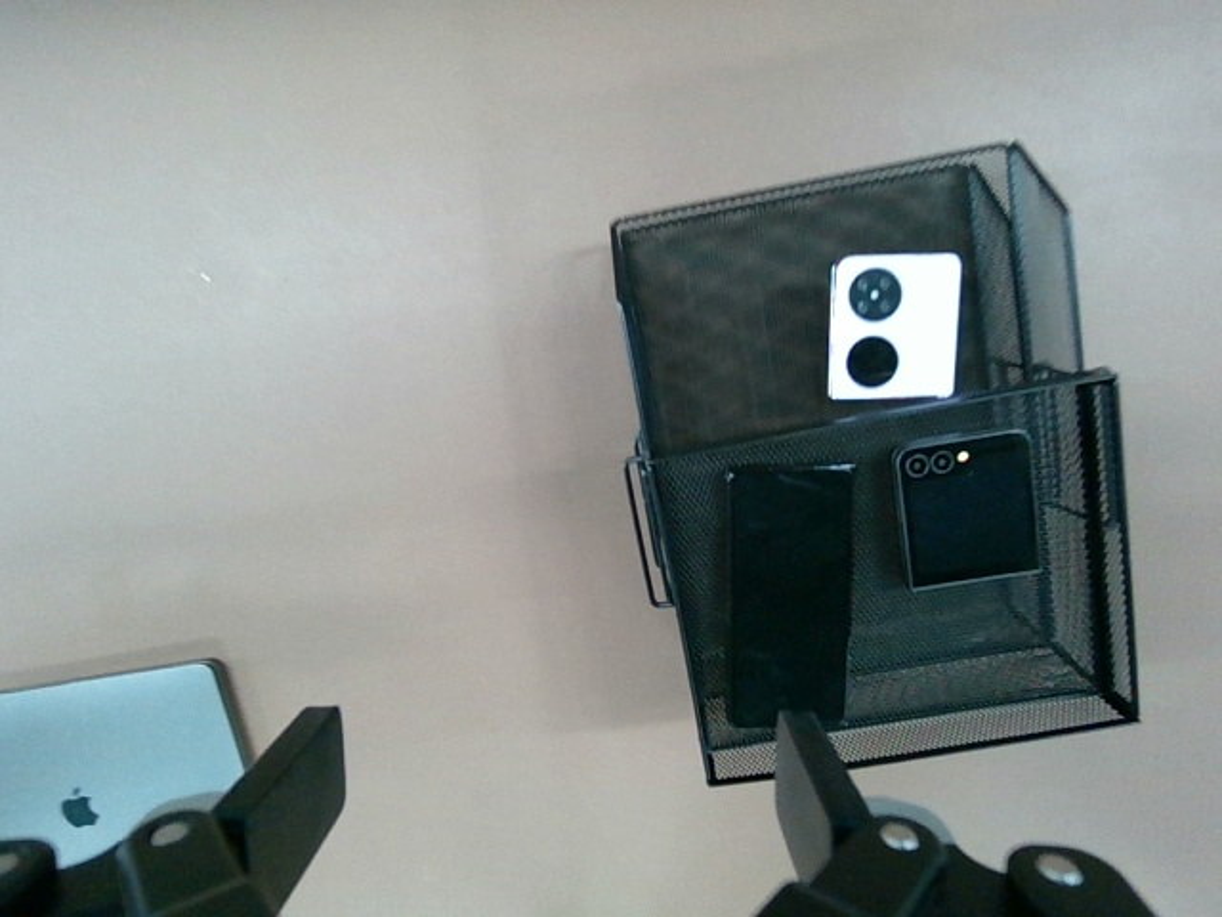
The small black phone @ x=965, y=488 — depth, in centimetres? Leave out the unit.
39.8

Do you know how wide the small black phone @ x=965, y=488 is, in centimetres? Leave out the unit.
7.1

